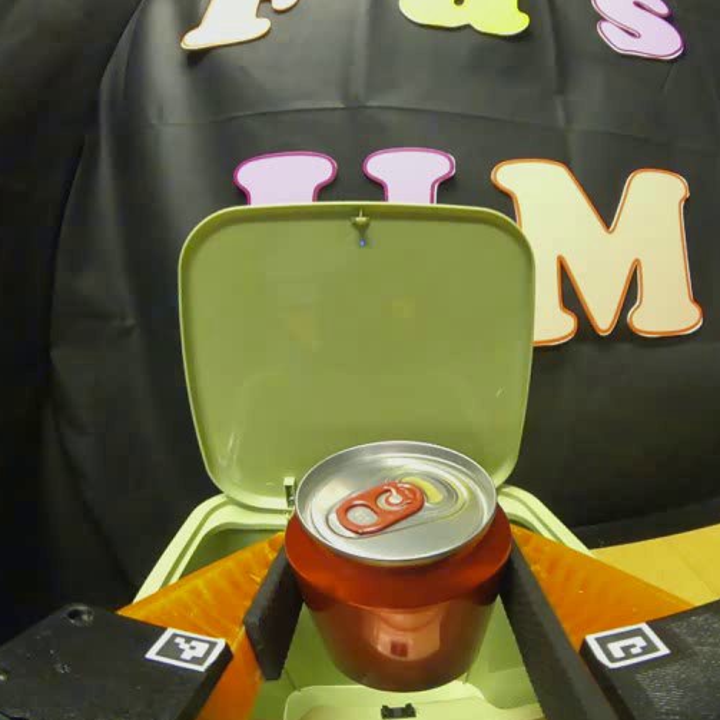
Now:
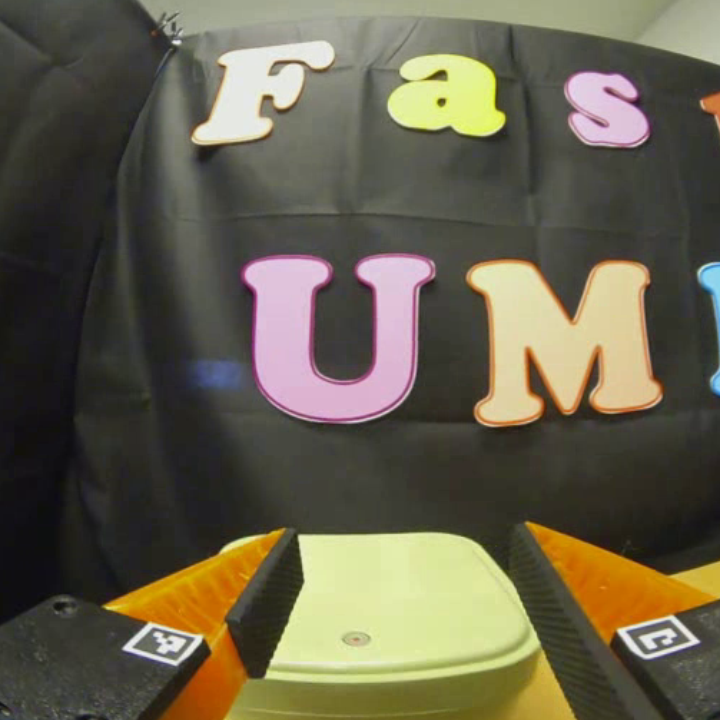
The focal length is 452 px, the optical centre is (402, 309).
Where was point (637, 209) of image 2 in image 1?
[674, 120]
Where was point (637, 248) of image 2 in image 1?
[676, 159]
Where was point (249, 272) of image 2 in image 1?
[243, 173]
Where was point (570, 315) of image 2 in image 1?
[606, 223]
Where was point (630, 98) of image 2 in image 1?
[661, 13]
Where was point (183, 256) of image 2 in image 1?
[170, 163]
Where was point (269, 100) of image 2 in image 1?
[267, 3]
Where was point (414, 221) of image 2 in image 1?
[431, 115]
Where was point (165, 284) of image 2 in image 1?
[150, 194]
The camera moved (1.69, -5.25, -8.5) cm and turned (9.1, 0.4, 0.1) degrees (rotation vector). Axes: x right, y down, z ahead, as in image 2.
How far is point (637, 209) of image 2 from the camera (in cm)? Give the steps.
Same point in image 1: (674, 120)
Lens distortion: too large to triangulate
Depth ≈ 73.3 cm
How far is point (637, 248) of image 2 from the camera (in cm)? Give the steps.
Same point in image 1: (676, 159)
Lens distortion: too large to triangulate
Depth ≈ 72.3 cm
